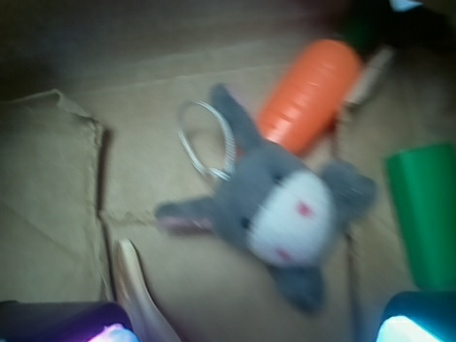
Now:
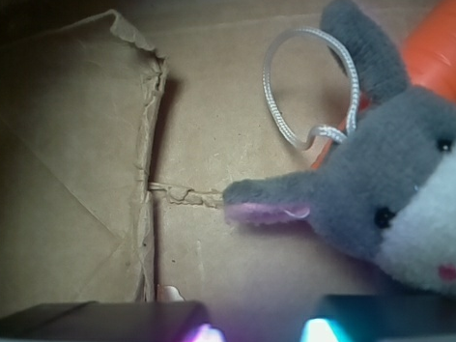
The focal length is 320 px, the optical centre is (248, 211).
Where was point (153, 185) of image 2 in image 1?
[100, 213]
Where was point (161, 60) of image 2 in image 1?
[97, 121]
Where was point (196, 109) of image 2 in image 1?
[126, 153]
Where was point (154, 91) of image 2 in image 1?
[93, 144]
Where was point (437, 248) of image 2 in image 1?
[275, 239]
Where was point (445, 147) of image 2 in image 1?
[277, 181]
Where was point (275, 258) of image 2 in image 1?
[197, 255]
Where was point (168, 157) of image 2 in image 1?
[109, 191]
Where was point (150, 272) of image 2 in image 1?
[107, 278]
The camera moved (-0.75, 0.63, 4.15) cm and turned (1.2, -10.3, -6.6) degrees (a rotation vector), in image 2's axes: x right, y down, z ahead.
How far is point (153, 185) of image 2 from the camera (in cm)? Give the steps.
Match in image 1: (100, 213)
Lens distortion: small
Without the rotation = (100, 213) rotated by (-1.2, 10.3, 6.6) degrees = (165, 207)
Parallax in y = 207 - 185 = 22 px
Pixels from centre = 207 - 211 = -4 px
Depth = (focal length * move down - pixels from centre * move ahead) / parallax = (320 * 0.63 - (-4) * 4.15) / 22 = (201.6 - (-16.6)) / 22 = 218.2 / 22 = 9.9 cm
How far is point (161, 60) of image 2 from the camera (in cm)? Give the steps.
Match in image 1: (97, 121)
Lens distortion: small
Without the rotation = (97, 121) rotated by (-1.2, 10.3, 6.6) degrees = (173, 121)
Parallax in y = 121 - 60 = 61 px
Pixels from centre = 121 - 211 = -90 px
Depth = (focal length * move down - pixels from centre * move ahead) / parallax = (320 * 0.63 - (-90) * 4.15) / 61 = (201.6 - (-373.5)) / 61 = 575.1 / 61 = 9.4 cm
